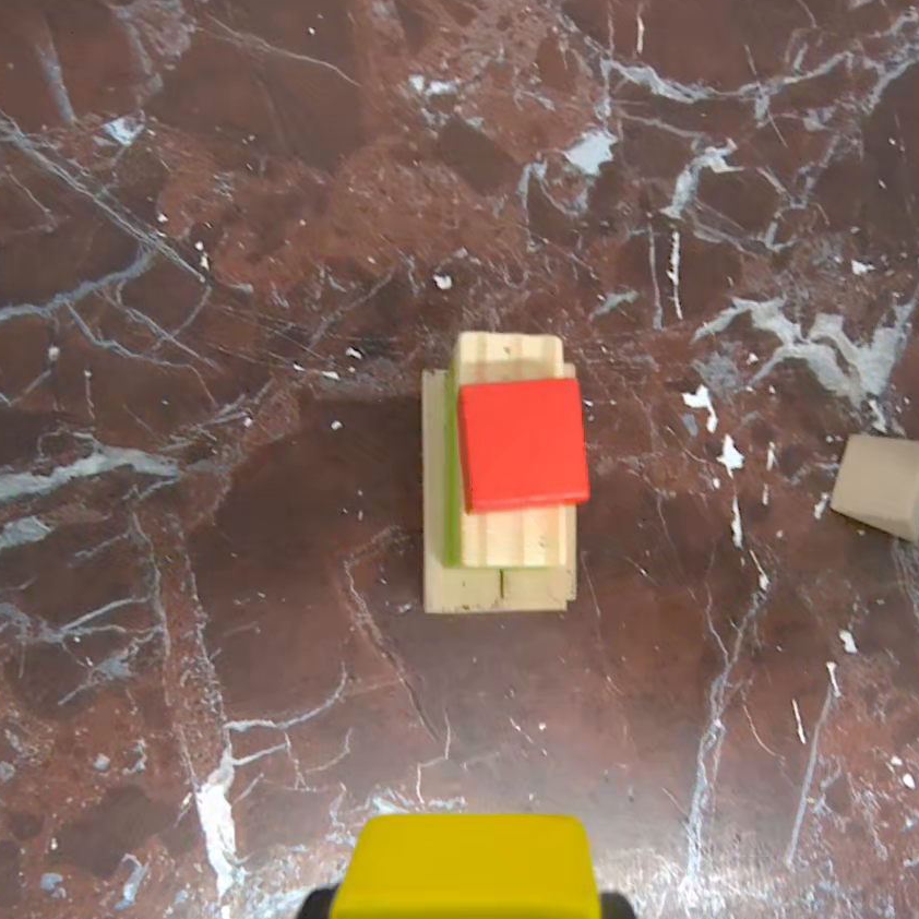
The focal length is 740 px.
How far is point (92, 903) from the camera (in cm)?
24.2
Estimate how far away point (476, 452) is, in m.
0.183
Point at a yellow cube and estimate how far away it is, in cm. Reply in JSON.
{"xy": [468, 914], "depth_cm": 7.8}
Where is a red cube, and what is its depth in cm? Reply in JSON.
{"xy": [520, 422], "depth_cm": 18.5}
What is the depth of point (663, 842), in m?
0.271
